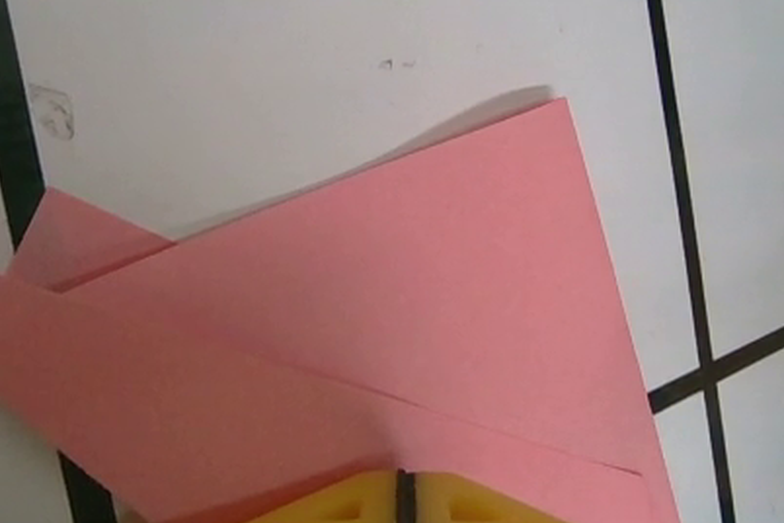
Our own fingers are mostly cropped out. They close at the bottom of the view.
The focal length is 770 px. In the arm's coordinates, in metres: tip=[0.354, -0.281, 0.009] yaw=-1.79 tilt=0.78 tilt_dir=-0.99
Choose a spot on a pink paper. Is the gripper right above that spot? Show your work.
Pink paper: at (209, 434)
Where the gripper would land: (391, 504)
Error right in the image ≈ -0.025 m
Error up in the image ≈ 0.011 m
Image right, in the arm's axes = (cos(yaw), sin(yaw)) = (cos(-1.79), sin(-1.79)) = (-0.217, -0.976)
Image up, in the arm's axes = (-sin(yaw), cos(yaw)) = (0.976, -0.217)
Move = error right * image right + error up * image up = -0.025 * (-0.217, -0.976) + 0.011 * (0.976, -0.217) = (0.016, 0.022) m
Goal = tip + move = (0.354, -0.281) + (0.016, 0.022) = (0.370, -0.259) m
Length of the move = sqrt(0.016^2 + 0.022^2) = 0.027 m
Lined up (within 0.02 m)? 0.027 >= 0.02, so no
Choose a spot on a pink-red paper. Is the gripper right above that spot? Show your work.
Pink-red paper: at (418, 313)
Where the gripper would land: (391, 504)
Error right in the image ≈ 0.002 m
Error up in the image ≈ 0.023 m
Image right, in the arm's axes = (cos(yaw), sin(yaw)) = (cos(-1.79), sin(-1.79)) = (-0.217, -0.976)
Image up, in the arm's axes = (-sin(yaw), cos(yaw)) = (0.976, -0.217)
Move = error right * image right + error up * image up = 0.002 * (-0.217, -0.976) + 0.023 * (0.976, -0.217) = (0.022, -0.007) m
Goal = tip + move = (0.354, -0.281) + (0.022, -0.007) = (0.376, -0.288) m
Length of the move = sqrt(0.022^2 + (-0.007)^2) = 0.023 m
Lined up (within 0.02 m)? 0.023 >= 0.02, so no
